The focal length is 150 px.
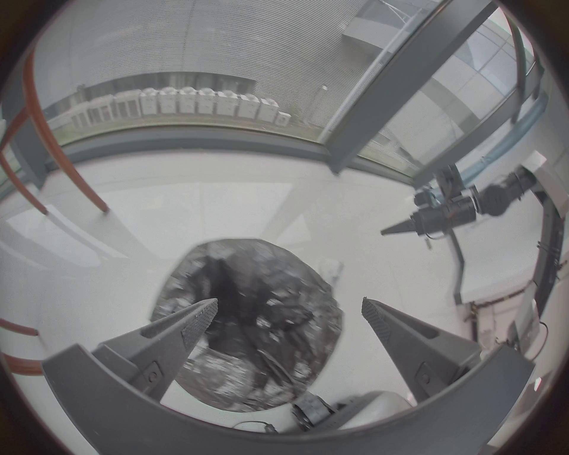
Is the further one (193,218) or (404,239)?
(404,239)

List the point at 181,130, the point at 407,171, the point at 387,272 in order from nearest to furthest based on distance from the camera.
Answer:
the point at 181,130
the point at 387,272
the point at 407,171

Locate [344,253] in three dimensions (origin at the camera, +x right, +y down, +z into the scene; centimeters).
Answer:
(23.6, 10.1, 57.5)

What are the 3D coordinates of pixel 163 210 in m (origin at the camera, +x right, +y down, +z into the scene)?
(-0.354, -0.050, 0.376)

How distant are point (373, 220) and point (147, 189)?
994 millimetres

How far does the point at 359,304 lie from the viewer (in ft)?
1.654

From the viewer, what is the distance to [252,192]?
52.5 cm

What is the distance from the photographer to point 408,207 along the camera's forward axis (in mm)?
1097

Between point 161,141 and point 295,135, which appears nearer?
point 161,141

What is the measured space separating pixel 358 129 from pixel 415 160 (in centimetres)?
107.0

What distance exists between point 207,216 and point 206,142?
308 millimetres

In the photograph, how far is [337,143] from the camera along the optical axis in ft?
2.334

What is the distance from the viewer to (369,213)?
2.527 feet

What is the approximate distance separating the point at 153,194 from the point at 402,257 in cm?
118.0

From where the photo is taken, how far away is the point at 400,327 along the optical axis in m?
0.053

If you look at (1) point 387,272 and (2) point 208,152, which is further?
(1) point 387,272

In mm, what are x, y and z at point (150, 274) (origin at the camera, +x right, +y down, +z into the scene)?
(-335, 118, 302)

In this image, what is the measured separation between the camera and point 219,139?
51.0 centimetres

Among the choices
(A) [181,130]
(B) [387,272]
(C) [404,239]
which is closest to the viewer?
(A) [181,130]

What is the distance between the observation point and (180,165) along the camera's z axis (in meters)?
0.453

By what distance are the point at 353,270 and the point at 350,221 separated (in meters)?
0.228

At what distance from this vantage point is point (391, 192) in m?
1.039

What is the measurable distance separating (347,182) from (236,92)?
68.4 cm
